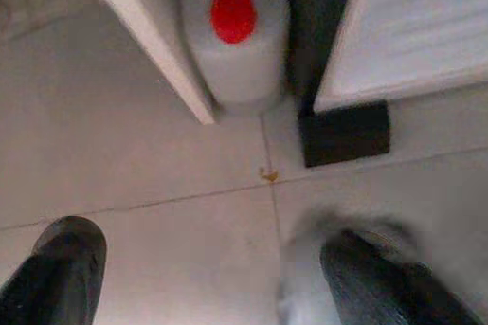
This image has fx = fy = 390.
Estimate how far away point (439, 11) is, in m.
0.415
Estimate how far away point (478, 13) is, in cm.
40.9
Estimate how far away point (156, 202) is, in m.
0.604
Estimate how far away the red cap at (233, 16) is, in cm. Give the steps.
True size ≈ 3.9 cm
Edge pixels: (210, 16), (256, 16)
Size in the image = 256 - 210 = 46 px
Depth = focal length * true size / size in the image = 390 * 3.9 / 46 = 33.1 cm
